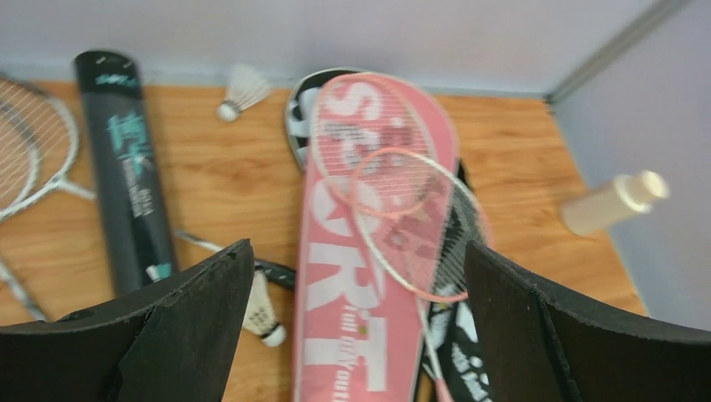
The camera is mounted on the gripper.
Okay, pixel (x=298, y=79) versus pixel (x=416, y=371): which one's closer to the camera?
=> pixel (x=416, y=371)
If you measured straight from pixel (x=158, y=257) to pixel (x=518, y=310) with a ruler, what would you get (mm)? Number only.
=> 358
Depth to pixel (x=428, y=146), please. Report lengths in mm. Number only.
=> 587
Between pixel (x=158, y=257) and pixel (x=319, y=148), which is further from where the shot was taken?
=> pixel (x=319, y=148)
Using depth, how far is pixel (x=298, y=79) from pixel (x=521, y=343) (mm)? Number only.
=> 597
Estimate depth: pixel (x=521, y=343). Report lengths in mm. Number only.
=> 96
